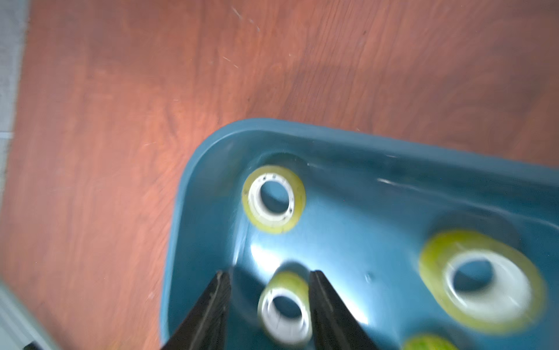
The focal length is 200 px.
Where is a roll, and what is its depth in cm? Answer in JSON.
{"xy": [499, 309], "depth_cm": 10.7}
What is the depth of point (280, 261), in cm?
16.1
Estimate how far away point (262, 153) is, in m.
0.156
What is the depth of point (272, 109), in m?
0.160
